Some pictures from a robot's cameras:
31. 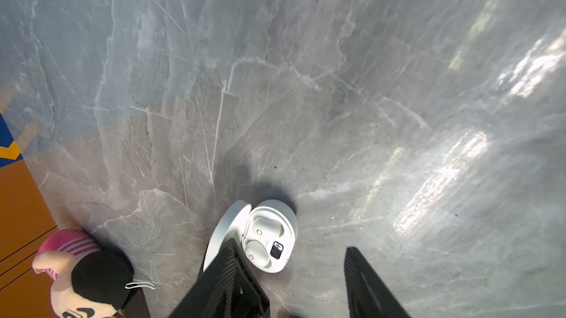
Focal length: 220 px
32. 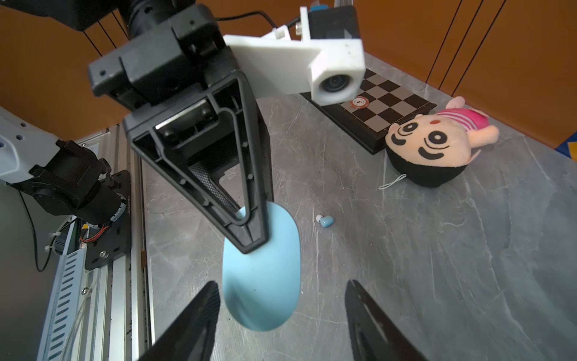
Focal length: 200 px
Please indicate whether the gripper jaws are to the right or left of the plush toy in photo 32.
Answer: left
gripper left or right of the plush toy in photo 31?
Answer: right
